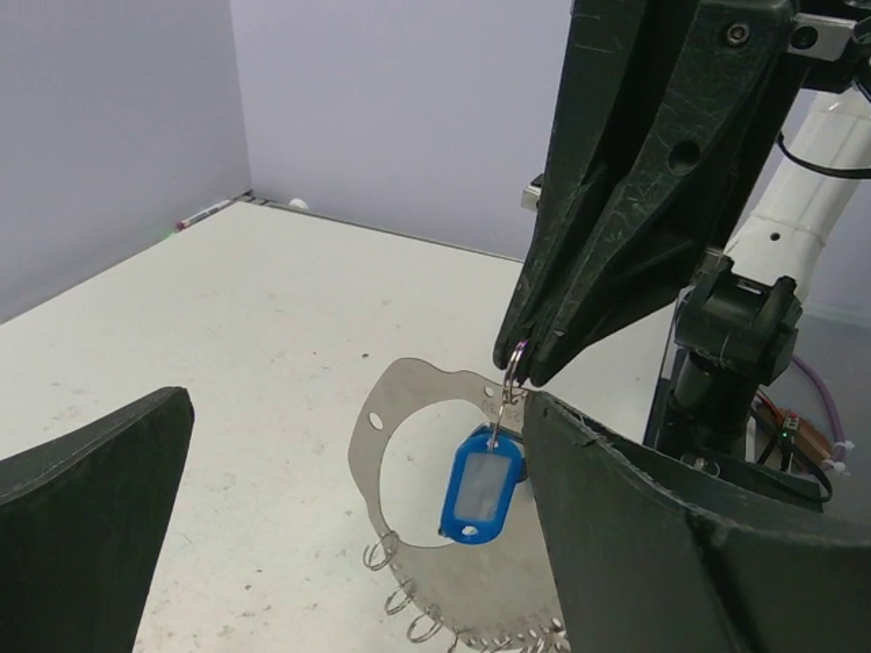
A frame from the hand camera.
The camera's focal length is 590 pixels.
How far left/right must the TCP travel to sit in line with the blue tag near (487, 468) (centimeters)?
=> right 4 centimeters
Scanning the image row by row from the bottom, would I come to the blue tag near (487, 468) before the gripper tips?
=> yes
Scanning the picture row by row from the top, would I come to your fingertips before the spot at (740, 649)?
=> yes
